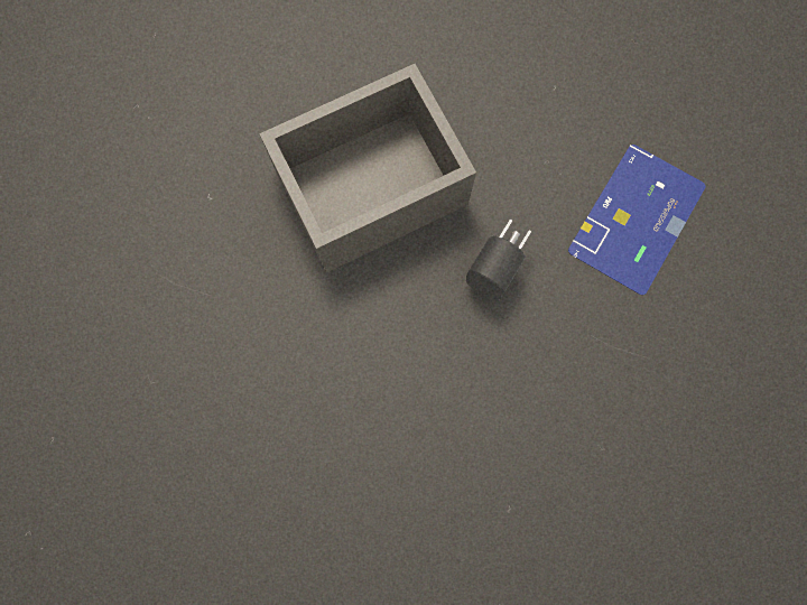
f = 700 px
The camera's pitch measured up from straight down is 13°.
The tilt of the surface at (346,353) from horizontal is 0°.
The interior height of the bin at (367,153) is 4.4 cm.
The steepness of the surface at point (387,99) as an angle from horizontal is 90°.
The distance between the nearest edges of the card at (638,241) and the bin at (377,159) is 6.8 cm.
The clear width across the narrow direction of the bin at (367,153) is 6.3 cm.
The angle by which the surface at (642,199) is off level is 0°.
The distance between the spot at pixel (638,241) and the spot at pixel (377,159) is 17.1 cm.
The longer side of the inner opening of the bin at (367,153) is 8.6 cm.
